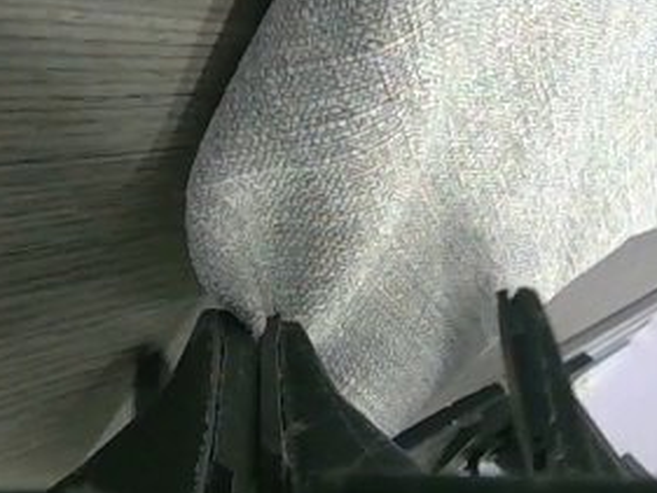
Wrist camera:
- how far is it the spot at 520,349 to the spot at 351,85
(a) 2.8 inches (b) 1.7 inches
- a
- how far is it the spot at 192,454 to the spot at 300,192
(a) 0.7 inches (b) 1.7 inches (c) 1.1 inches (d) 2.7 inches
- d
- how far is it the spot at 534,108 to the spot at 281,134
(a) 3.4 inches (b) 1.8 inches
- a
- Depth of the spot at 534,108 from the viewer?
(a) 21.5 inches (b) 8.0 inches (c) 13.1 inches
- b
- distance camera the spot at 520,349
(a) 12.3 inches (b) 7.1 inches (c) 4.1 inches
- b
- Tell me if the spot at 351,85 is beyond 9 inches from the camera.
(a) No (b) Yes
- a
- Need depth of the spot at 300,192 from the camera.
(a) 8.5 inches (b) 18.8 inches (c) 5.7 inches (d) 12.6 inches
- c
